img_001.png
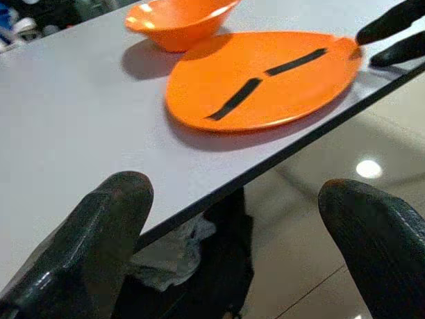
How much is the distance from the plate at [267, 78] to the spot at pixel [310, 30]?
13.1 centimeters
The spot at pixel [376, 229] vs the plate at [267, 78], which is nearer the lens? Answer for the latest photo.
The spot at pixel [376, 229]
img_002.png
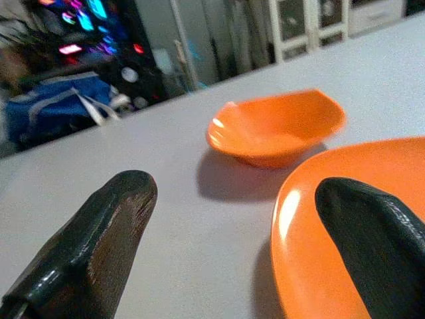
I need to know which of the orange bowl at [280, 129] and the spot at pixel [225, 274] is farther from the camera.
The orange bowl at [280, 129]
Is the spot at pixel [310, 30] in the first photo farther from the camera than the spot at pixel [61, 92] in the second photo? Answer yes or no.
No
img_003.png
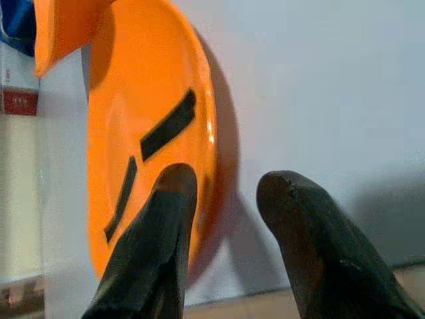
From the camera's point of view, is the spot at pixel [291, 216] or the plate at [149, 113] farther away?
The plate at [149, 113]
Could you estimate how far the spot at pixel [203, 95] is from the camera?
12.3 centimeters
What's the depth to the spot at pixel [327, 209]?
6.8 centimeters
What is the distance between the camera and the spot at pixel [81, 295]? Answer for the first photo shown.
5.9 centimeters
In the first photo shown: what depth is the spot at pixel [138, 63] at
44.1 centimeters
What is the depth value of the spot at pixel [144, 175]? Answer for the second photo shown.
9.3 centimeters
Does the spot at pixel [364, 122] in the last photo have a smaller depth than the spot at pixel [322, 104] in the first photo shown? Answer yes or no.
Yes
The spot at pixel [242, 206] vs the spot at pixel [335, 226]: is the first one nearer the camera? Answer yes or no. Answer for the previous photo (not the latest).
No
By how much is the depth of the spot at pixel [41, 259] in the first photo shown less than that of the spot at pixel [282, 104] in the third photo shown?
5.2 centimeters
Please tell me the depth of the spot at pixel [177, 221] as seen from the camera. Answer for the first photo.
22.8 centimeters
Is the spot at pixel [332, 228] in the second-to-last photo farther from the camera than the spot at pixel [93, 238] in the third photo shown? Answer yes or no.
No
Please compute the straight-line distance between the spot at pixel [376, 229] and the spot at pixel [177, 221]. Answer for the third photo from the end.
17.5 centimeters
